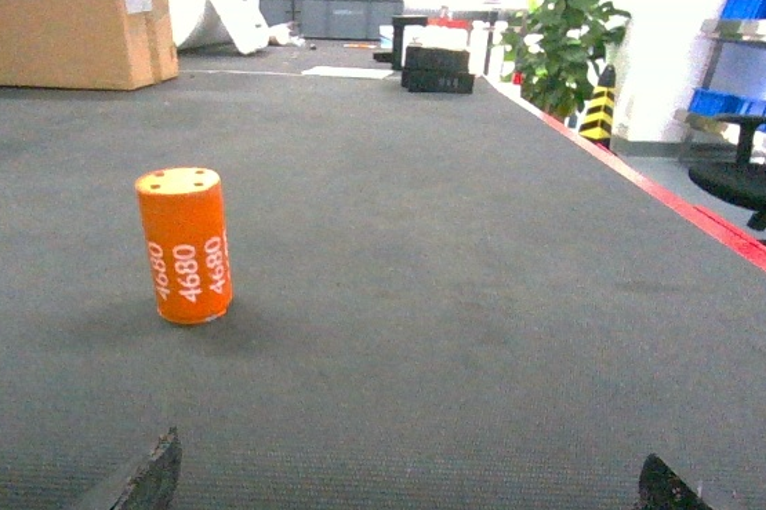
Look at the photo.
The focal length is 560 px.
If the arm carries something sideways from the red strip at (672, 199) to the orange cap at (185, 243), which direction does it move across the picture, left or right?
left
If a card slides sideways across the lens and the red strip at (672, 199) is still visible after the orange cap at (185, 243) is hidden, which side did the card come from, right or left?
left
